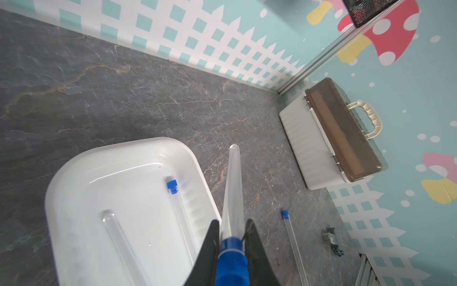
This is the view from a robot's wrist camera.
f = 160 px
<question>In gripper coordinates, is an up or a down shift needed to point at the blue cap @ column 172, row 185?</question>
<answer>Down.</answer>
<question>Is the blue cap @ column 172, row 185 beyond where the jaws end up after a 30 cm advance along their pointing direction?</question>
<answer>No.</answer>
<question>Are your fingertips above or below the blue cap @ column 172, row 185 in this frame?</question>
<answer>Below.</answer>
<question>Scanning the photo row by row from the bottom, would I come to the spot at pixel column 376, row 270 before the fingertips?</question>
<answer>Yes.</answer>
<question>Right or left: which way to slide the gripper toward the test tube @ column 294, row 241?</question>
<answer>Right.</answer>
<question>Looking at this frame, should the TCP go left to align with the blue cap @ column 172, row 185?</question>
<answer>Yes.</answer>
